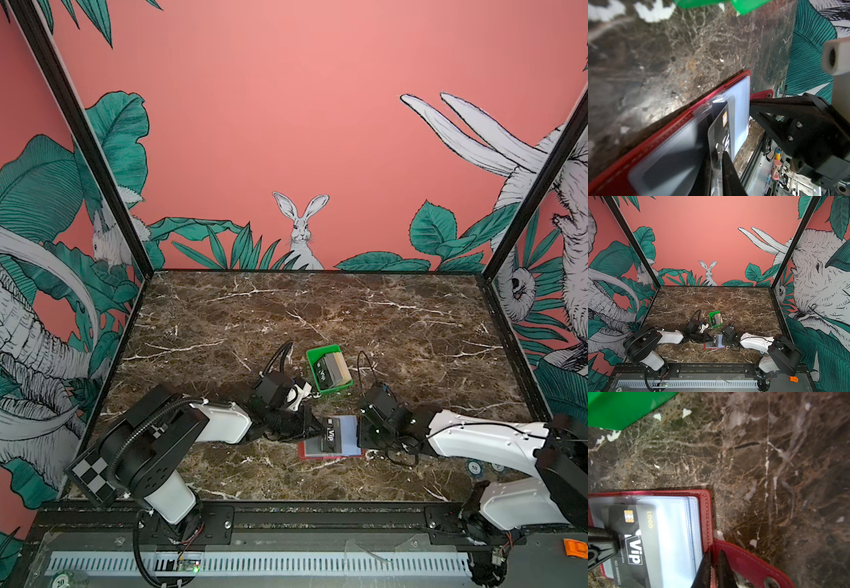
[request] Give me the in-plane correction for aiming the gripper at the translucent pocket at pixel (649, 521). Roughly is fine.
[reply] 6 centimeters left / 2 centimeters up
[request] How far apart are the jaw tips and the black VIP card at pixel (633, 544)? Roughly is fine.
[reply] about 8 centimeters
